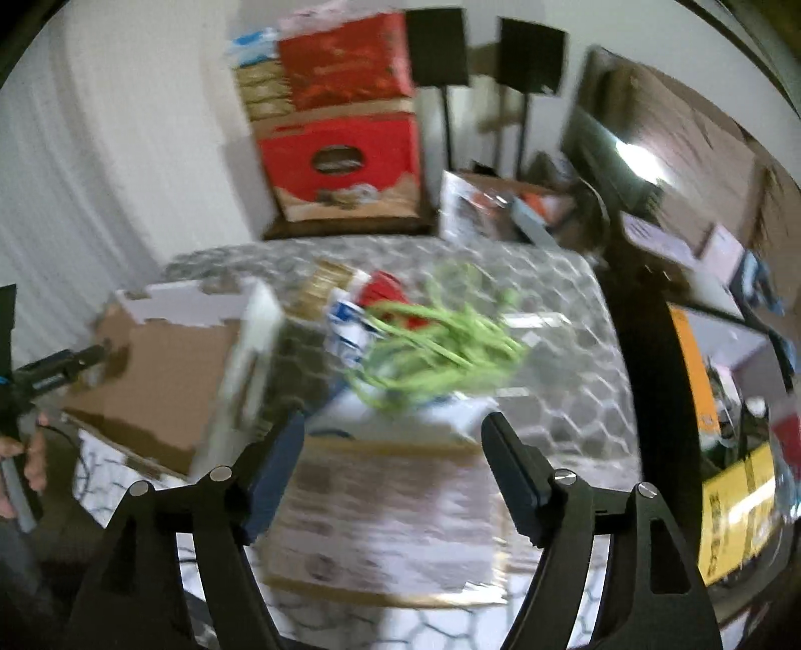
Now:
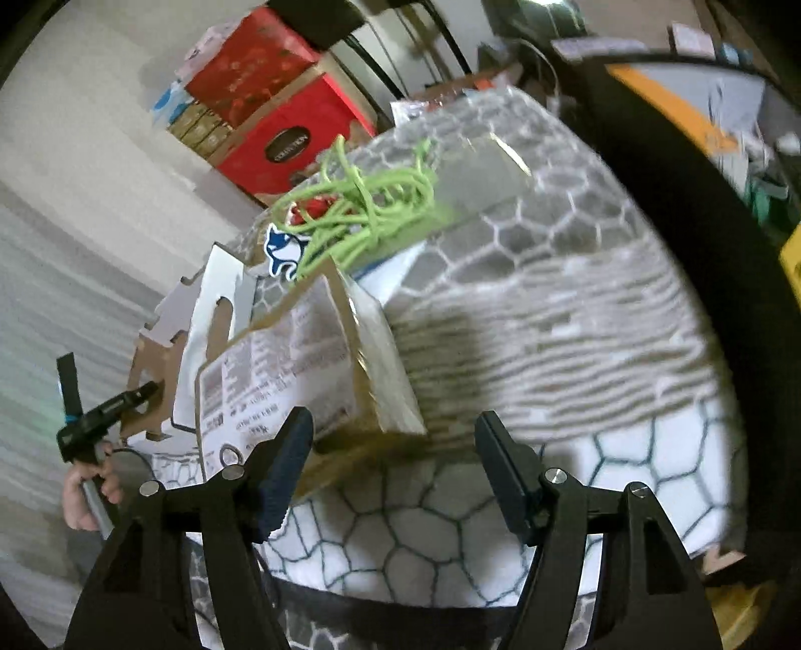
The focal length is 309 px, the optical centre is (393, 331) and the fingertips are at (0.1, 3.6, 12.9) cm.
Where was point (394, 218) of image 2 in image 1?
[479, 368]
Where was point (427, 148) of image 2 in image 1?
[513, 299]
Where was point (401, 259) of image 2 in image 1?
[467, 405]
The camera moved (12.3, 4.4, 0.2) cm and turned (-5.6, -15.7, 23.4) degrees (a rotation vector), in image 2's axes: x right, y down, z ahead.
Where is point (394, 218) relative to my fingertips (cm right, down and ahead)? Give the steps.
Match in image 1: (479, 368)
Lens distortion: small
Corrected for the turn = (479, 368) rotated by (5.6, 15.7, -23.4) degrees = (581, 281)
Parallax in x = 581 - 394 = 187 px
Pixels from centre = 581 - 393 = 188 px
Depth = (focal length * move right - pixels from centre * move ahead) / parallax = (309 * 12.3 - 188 * 0.2) / 187 = (3800.7 - 37.6) / 187 = 3763.1 / 187 = 20.1 cm
Right of the camera ~ 0.1 cm
Down from the camera ~ -7.7 cm
From the fingertips = (right, down, depth) - fingertips = (0.1, -7.7, 20.1) - (0.1, 3.6, 12.9) = (0.0, -11.3, 7.2) cm
Between the fingers? no
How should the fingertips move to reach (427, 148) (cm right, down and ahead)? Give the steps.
Match in image 1: (513, 299)
Lens distortion: noticeable, but triangulation still works here
Corrected for the turn = (513, 299) rotated by (5.6, 15.7, -23.4) degrees = (592, 188)
Parallax in x = 592 - 427 = 165 px
Pixels from centre = 592 - 393 = 199 px
Depth = (focal length * move right - pixels from centre * move ahead) / parallax = (309 * 12.3 - 199 * 0.2) / 165 = (3800.7 - 39.8) / 165 = 3760.9 / 165 = 22.8 cm
Right of the camera ~ 2.9 cm
Down from the camera ~ -15.6 cm
From the fingertips = (right, down, depth) - fingertips = (2.9, -15.6, 22.8) - (0.1, 3.6, 12.9) = (2.8, -19.2, 9.9) cm
Between the fingers? no
